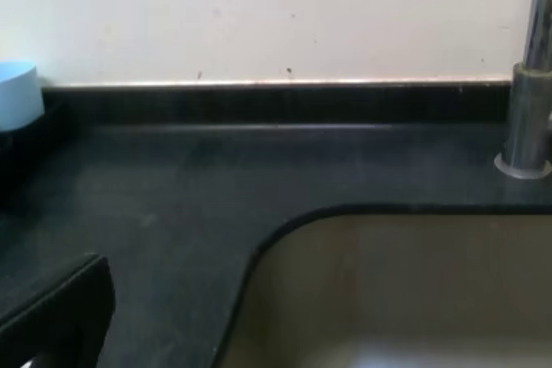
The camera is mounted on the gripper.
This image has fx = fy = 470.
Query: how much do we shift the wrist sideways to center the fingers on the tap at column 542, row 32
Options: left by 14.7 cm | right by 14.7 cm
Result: right by 14.7 cm
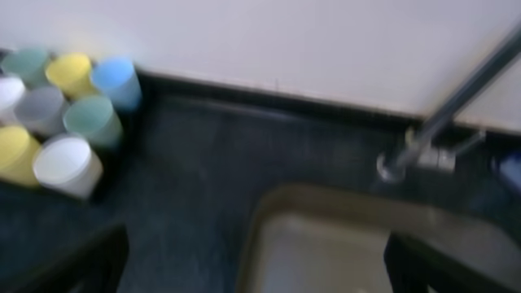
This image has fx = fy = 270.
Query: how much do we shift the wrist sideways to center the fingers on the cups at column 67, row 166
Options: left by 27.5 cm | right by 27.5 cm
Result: left by 27.5 cm
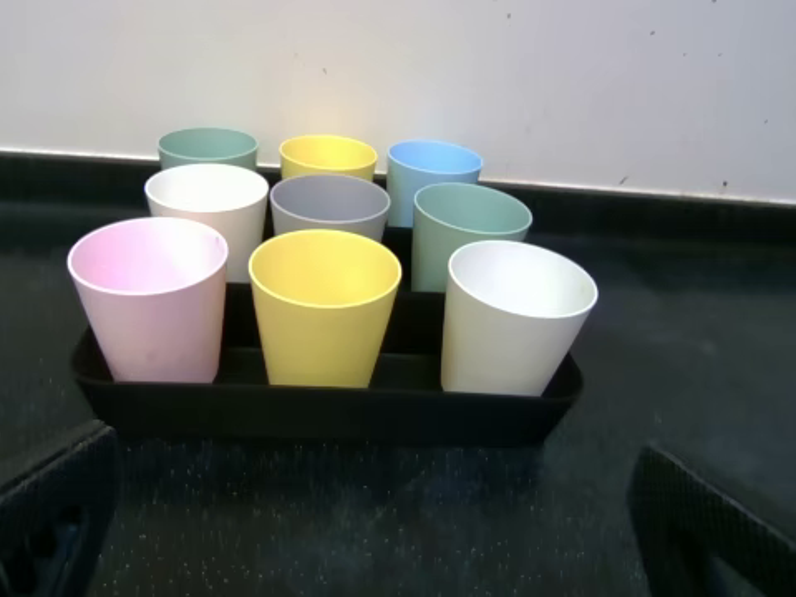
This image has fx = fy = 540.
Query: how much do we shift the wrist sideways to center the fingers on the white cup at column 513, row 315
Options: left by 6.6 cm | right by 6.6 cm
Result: right by 6.6 cm
